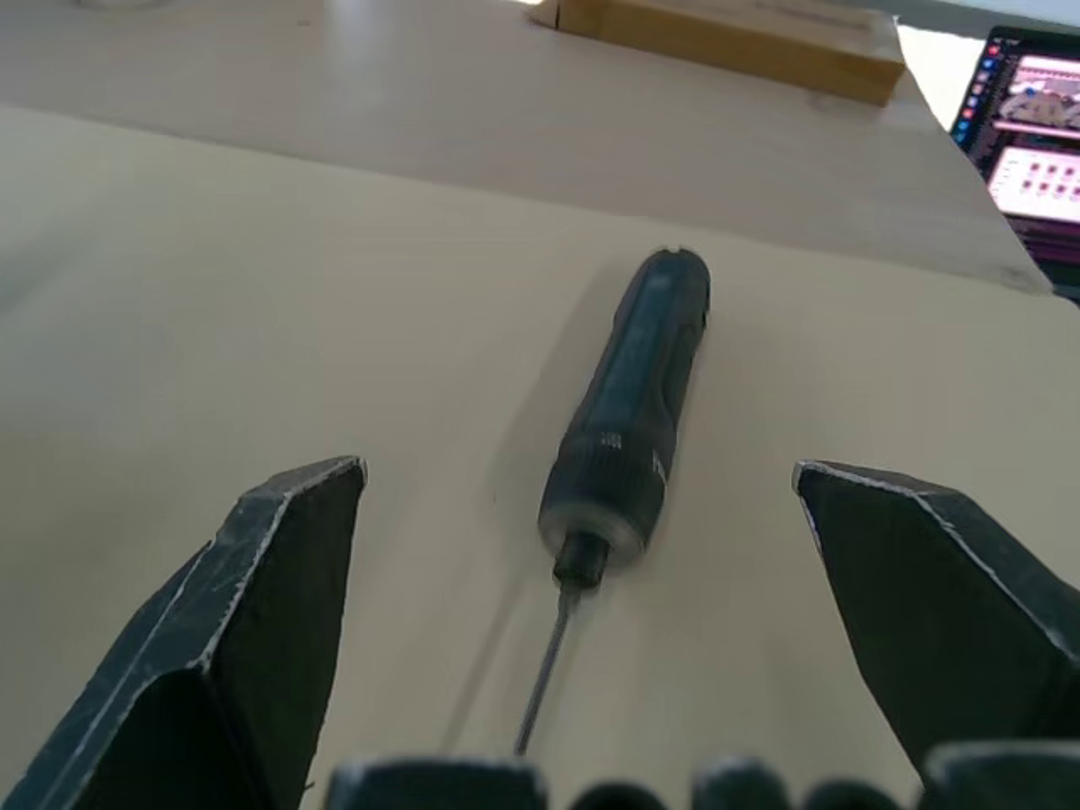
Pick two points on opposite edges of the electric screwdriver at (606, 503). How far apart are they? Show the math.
Actual size: about 3.5 cm
Edge pixels: (545, 483), (657, 521)
Apparent size = sqrt((657 - 545)^2 + (521 - 483)^2) = 118 px
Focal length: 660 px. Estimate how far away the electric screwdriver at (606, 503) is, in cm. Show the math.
Distance from the camera = focal length * actual size / apparent size = 660 * 3.5 / 118 = 19.6 cm
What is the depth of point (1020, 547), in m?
0.067
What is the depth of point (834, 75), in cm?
53.8
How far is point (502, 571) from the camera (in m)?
0.195
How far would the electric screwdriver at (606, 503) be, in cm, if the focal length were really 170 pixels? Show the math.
Distance from the camera = focal length * actual size / apparent size = 170 * 3.5 / 118 = 5.0 cm
